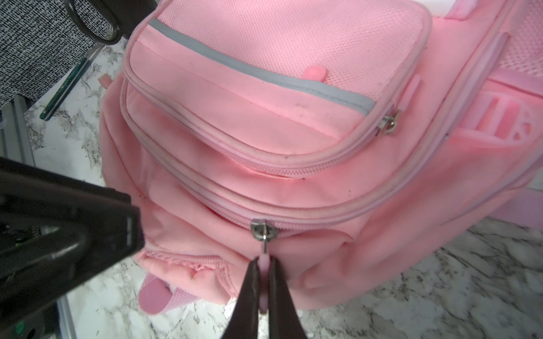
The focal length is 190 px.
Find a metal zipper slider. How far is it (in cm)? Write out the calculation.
Position in the image: (264, 232)
Edges: (255, 238), (274, 227)
Apparent size = sqrt((274 - 255)^2 + (238 - 227)^2) = 22 px
Real size ≈ 1.1 cm
Depth = focal length * real size / apparent size = 190 * 1.1 / 22 = 9.5 cm
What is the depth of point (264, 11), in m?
0.138
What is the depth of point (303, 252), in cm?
10.1
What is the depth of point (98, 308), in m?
0.185
